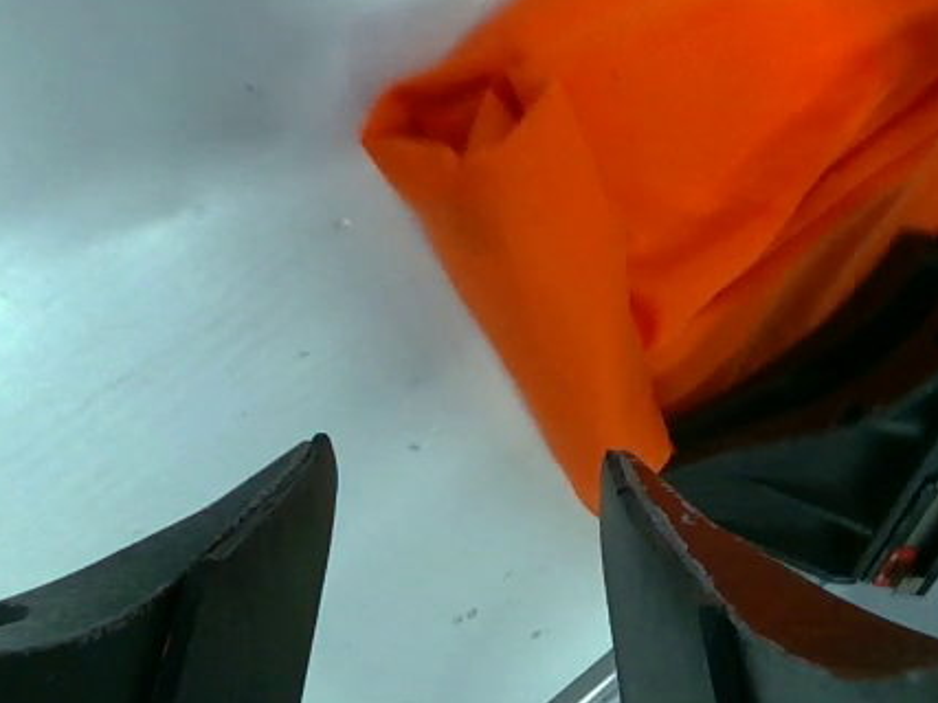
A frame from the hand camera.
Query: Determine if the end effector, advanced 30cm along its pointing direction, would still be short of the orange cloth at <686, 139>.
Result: No.
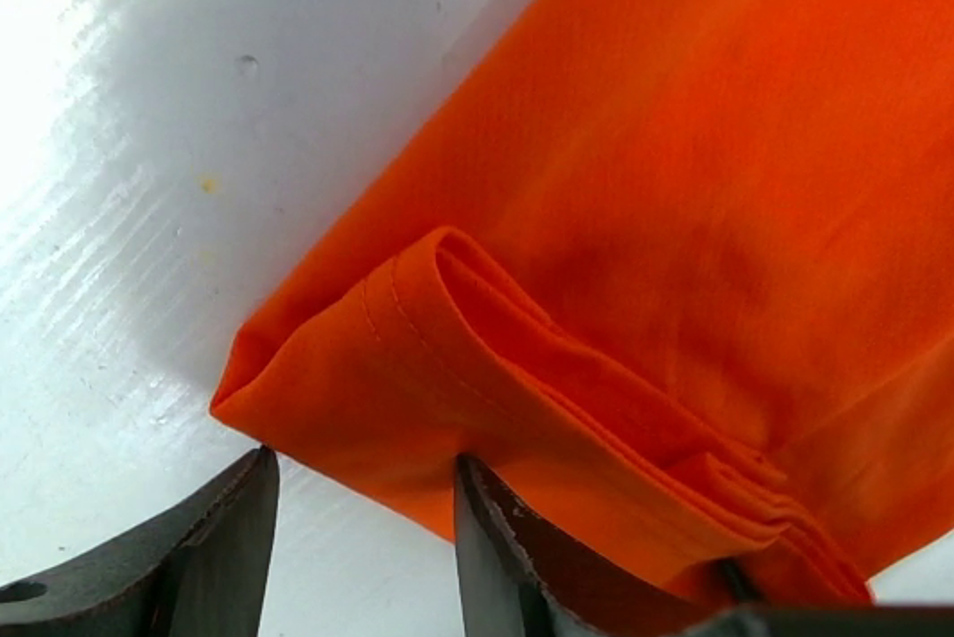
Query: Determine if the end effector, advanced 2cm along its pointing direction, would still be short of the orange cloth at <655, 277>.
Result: Yes.
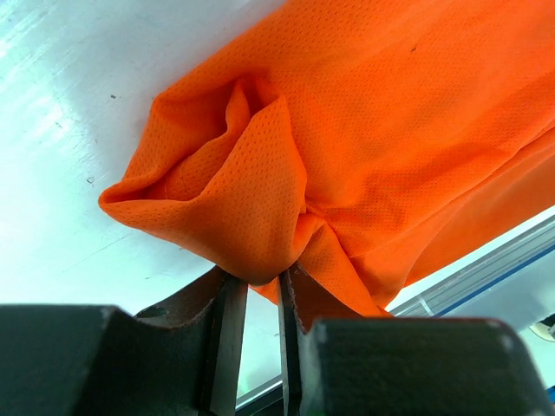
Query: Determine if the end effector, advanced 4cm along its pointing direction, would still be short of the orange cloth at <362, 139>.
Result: No.
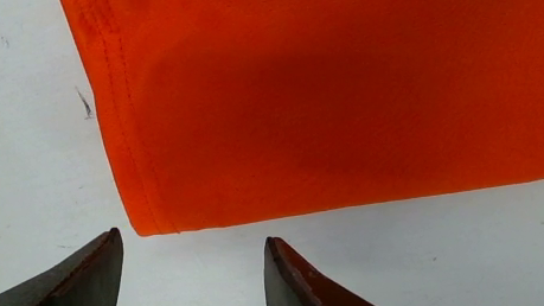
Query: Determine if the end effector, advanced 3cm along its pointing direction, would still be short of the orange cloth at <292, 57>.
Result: Yes.
